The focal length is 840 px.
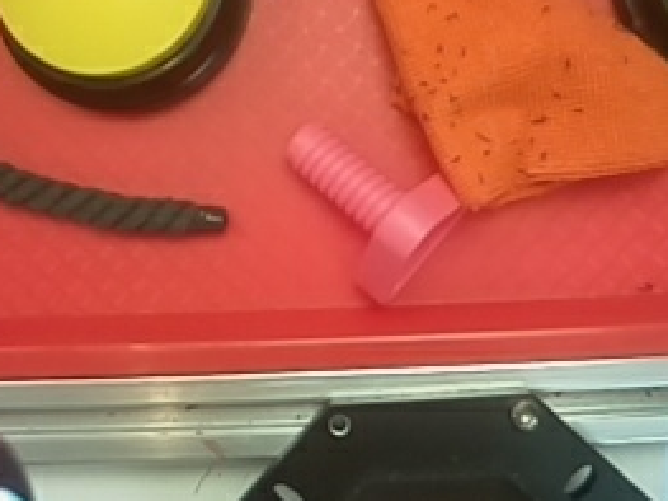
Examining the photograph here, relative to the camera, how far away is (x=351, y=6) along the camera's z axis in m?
0.284

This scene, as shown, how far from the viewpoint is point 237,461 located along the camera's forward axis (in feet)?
0.970

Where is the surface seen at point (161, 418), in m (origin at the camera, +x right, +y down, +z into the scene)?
(-0.059, 0.057, 0.293)

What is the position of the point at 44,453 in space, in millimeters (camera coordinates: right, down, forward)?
(-99, 70, 294)

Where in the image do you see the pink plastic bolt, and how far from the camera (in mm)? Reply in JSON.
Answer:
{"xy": [372, 207], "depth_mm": 266}

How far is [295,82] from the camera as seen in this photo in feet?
0.938

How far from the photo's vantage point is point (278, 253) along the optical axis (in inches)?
11.40

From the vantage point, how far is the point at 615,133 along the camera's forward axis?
264mm

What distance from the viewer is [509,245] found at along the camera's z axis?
11.37 inches

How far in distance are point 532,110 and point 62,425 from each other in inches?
7.47

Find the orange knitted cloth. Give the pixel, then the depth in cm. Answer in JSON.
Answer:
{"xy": [524, 64], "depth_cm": 25.6}

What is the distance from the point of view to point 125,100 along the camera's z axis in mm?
277

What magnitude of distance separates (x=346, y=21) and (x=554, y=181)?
0.089m

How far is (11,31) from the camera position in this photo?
0.257 metres

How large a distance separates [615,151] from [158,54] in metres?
0.148

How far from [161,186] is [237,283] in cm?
4.2
